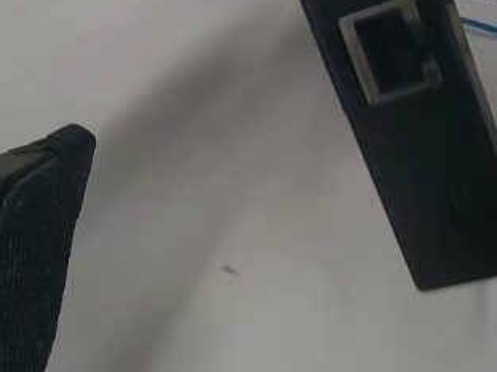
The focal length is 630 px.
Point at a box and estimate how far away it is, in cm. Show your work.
Pixel: (416, 117)
Endpoints: (350, 126), (480, 82)
Apparent size = √((480 − 350)² + (126 − 82)²) = 137 px
True size ≈ 2.3 cm
Depth = focal length × true size ÷ apparent size = 630 × 2.3 ÷ 137 = 10.6 cm
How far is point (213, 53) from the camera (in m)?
0.301
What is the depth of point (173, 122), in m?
0.256
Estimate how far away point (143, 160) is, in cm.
23.5
